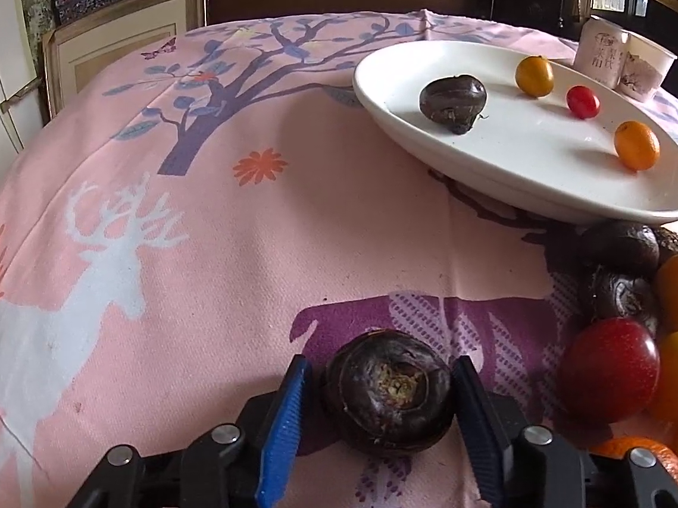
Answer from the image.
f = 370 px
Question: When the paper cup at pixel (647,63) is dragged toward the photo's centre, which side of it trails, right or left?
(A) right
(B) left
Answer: A

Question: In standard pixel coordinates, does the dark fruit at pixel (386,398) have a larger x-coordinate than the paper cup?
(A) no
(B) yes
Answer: A

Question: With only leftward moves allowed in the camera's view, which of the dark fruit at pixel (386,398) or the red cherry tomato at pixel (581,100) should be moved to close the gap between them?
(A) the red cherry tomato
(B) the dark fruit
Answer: A

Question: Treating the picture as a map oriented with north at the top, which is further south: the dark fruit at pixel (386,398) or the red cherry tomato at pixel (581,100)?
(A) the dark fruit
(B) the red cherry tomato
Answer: A

